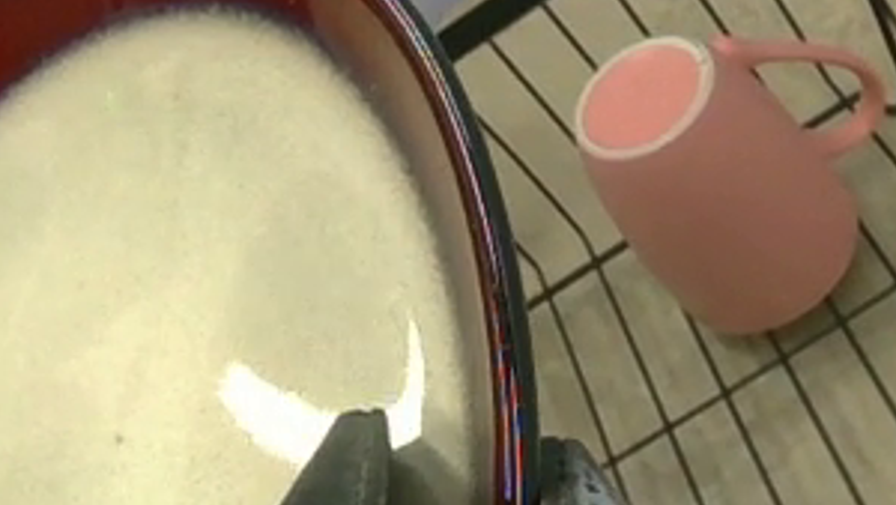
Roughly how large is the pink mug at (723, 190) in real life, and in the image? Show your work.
Actual size ~ 11.3 cm
Endpoints: (714, 326), (735, 40)
Size in pixels = sqrt((735 - 714)**2 + (326 - 40)**2) = 287 px
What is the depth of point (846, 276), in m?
0.528
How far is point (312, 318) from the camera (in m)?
0.165
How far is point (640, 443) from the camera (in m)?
0.528
